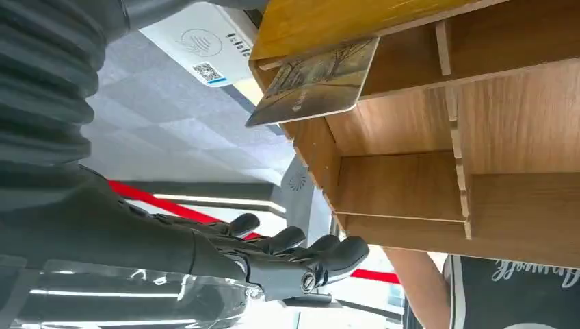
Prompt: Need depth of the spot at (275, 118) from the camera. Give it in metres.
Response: 0.128 metres.

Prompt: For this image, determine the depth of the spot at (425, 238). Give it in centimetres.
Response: 22.5 centimetres.

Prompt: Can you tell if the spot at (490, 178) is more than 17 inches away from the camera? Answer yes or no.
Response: No.

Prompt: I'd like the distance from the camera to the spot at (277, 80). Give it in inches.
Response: 6.1 inches.

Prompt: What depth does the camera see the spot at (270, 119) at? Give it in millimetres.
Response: 129 millimetres.

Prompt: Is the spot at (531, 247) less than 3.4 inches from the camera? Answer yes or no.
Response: No.

